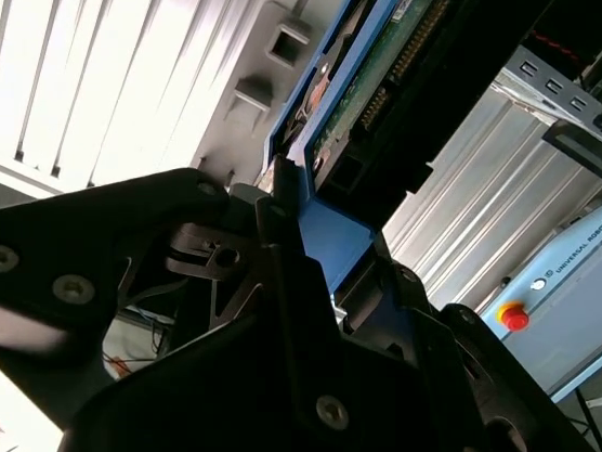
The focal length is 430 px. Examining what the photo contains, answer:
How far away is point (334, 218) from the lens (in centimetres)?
12.8

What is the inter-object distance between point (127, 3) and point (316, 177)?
0.363 m

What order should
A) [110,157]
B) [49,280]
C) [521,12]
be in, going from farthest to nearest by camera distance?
[110,157]
[521,12]
[49,280]

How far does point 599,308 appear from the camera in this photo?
21.94 inches

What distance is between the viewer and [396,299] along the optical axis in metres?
0.113

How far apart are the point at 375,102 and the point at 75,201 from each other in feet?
0.265

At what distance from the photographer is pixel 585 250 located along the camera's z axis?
50.0cm

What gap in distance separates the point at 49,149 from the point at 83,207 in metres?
0.448

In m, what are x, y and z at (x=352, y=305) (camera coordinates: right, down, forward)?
(0.016, 0.024, 0.132)

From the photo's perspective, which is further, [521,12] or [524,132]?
[524,132]

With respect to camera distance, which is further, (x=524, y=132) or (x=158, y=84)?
(x=524, y=132)

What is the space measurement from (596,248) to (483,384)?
0.500 meters

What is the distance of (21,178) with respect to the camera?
1.557ft

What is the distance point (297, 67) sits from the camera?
42.3cm

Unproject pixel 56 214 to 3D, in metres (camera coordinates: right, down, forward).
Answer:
(-0.047, -0.002, 0.080)

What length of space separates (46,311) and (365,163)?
8.8 cm

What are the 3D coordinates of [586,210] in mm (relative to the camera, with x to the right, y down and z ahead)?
(329, -17, 499)

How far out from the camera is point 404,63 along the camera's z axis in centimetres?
11.5

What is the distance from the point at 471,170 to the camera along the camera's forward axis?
490 millimetres

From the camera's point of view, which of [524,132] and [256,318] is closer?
[256,318]

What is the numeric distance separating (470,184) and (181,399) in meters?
0.492

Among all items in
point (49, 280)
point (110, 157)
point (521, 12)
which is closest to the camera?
point (49, 280)

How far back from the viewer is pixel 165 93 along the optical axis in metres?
0.437
